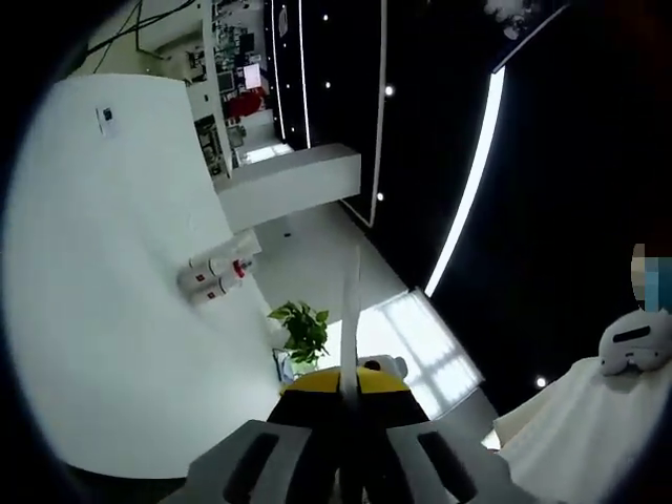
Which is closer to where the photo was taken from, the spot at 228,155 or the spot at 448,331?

spot at 228,155

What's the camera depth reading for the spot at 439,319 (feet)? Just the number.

9.5

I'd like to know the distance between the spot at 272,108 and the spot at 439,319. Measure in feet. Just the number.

21.7

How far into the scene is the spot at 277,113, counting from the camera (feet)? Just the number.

16.3

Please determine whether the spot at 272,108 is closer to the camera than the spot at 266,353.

no

